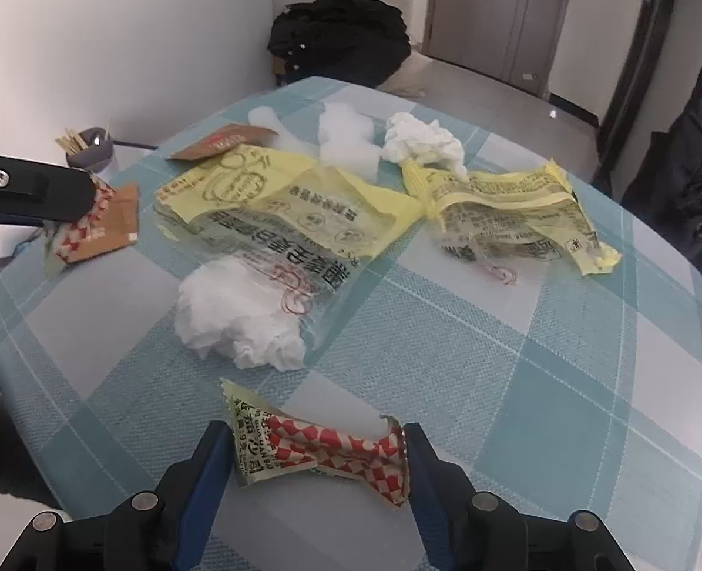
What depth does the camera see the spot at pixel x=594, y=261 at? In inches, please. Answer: 7.2 inches
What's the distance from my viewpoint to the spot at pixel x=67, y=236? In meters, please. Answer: 0.161 meters
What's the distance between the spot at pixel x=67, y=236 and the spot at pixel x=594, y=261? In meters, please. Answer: 0.309 meters
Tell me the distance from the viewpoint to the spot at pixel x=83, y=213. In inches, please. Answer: 3.8 inches
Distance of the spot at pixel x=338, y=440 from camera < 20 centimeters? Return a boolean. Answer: true
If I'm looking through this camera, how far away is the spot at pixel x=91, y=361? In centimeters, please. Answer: 13.1 centimeters
